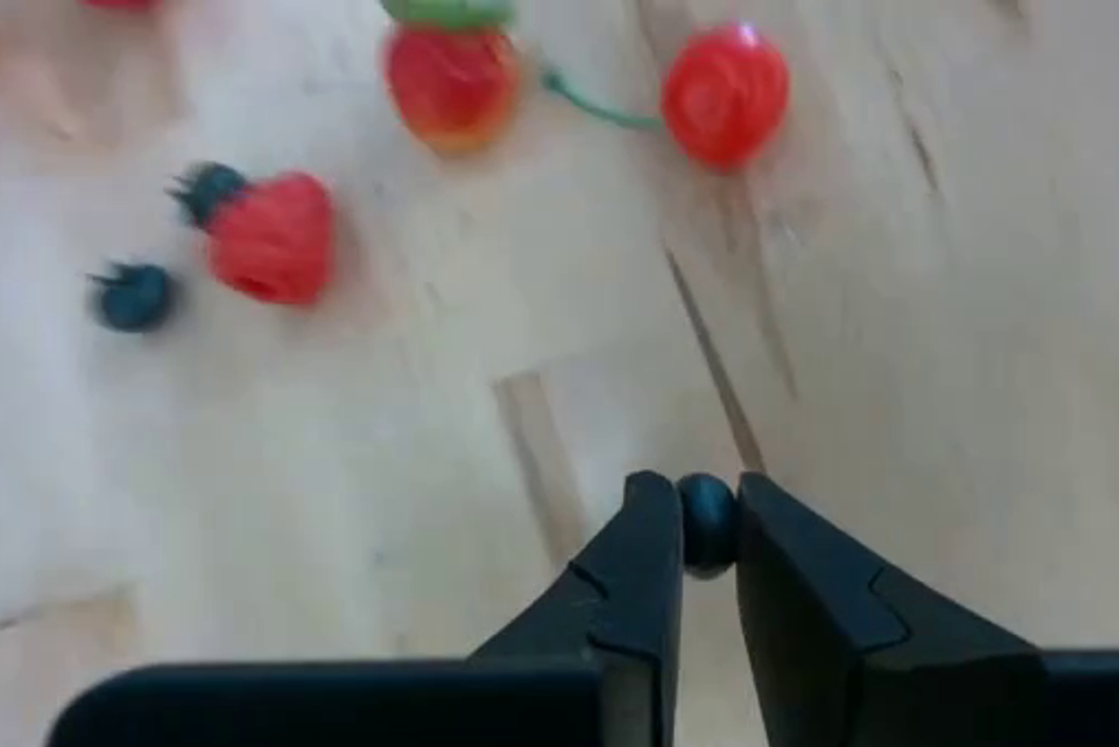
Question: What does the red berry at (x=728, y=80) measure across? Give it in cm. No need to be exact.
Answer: 2 cm

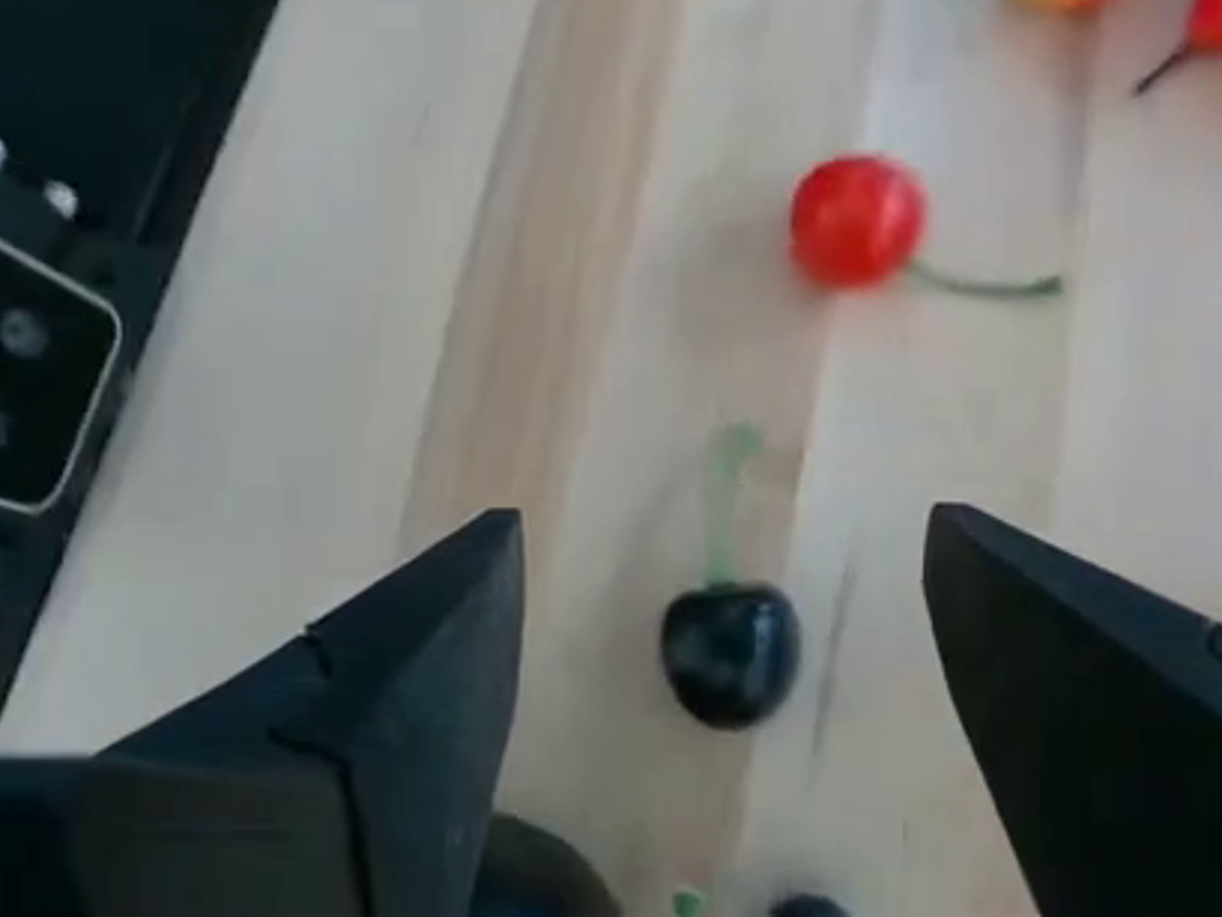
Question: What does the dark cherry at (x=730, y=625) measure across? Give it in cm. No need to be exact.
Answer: 2 cm

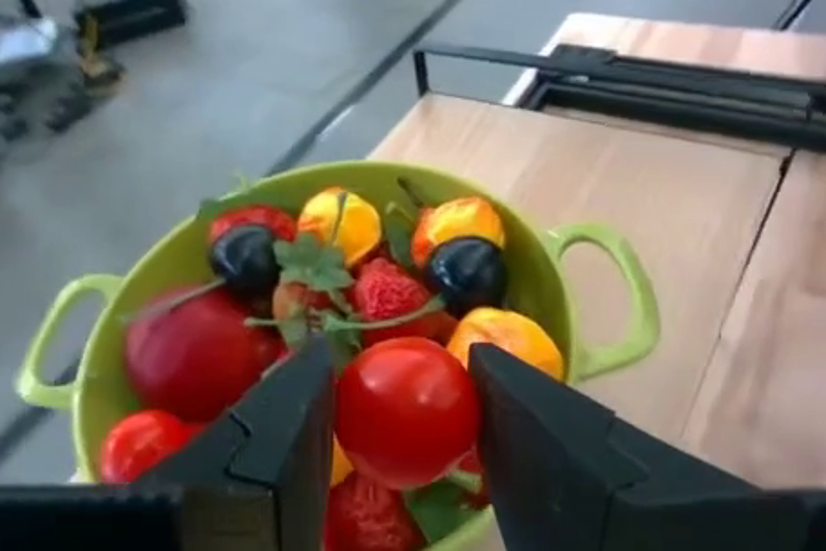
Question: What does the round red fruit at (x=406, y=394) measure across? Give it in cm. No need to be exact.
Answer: 2 cm

